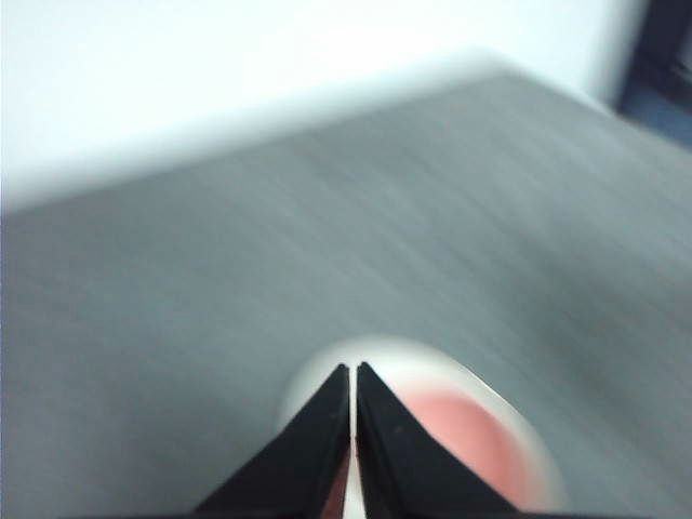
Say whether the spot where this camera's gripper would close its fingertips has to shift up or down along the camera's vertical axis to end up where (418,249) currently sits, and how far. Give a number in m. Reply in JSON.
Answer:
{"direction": "up", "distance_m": 0.044}

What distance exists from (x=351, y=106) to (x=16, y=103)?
1.662ft

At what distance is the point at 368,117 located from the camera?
860 millimetres

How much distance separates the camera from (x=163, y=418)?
0.424 m

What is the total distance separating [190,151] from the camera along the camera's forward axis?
0.730 metres

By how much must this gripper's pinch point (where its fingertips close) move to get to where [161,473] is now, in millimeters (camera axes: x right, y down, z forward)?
(-153, 139, 266)

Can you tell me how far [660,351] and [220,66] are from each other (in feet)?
2.170

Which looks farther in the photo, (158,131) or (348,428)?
(158,131)

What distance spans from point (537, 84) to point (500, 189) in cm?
42.6

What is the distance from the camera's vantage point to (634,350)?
0.529 meters

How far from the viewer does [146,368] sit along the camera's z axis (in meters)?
0.459

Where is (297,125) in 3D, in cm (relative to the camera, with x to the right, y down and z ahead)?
(-9.3, -22.3, 81.5)

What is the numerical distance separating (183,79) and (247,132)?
0.429ft

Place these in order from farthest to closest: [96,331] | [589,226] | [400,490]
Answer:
[589,226] > [96,331] > [400,490]

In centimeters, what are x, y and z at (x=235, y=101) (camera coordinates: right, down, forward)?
(-18.0, -24.1, 74.4)

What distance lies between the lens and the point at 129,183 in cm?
66.3

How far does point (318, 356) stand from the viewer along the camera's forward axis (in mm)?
488

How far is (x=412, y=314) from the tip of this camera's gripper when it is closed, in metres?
0.421

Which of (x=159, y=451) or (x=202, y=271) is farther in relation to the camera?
(x=202, y=271)

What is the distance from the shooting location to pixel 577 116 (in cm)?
94.2

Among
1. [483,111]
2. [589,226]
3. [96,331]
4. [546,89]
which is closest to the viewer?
[96,331]

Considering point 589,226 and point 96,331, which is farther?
point 589,226

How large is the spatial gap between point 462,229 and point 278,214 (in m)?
0.246

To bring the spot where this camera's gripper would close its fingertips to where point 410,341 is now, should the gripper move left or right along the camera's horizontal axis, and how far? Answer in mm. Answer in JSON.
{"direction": "right", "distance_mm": 57}

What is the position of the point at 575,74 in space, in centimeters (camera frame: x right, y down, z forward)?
(54.6, -45.9, 121.7)

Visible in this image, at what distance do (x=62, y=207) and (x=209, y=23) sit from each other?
0.306 m

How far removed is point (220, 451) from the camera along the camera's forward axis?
16.04 inches
